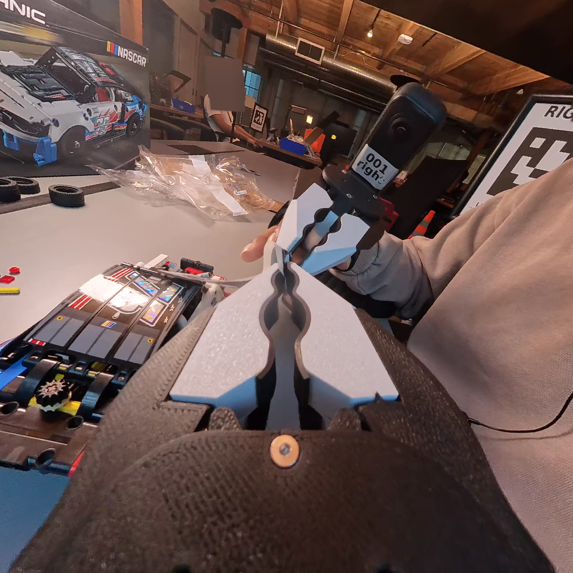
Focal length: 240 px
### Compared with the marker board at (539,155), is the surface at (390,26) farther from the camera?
Yes.

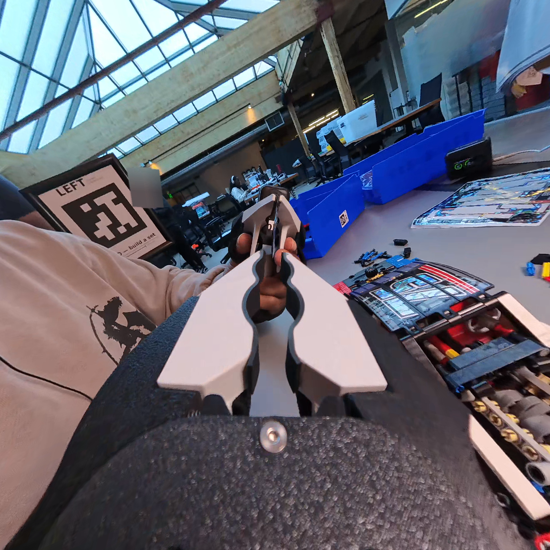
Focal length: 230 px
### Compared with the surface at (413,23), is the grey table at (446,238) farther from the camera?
No.

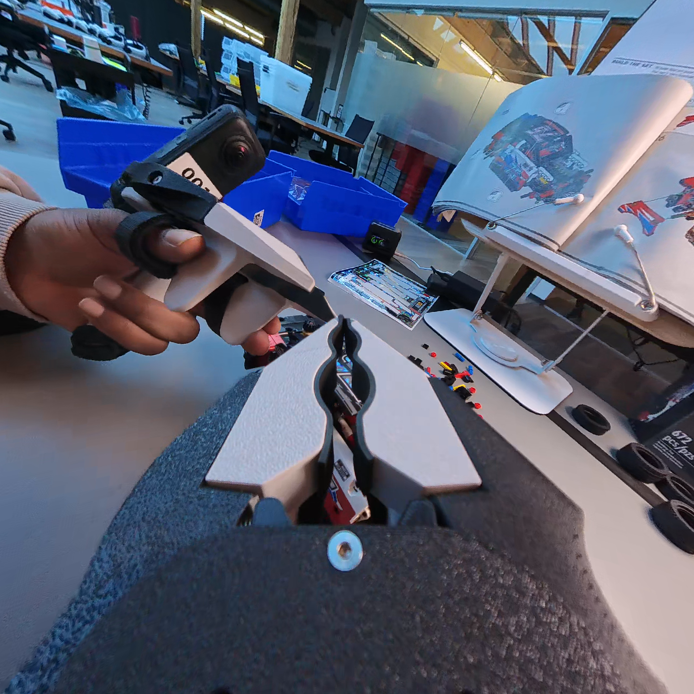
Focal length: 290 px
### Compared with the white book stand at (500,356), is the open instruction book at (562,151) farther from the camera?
No.

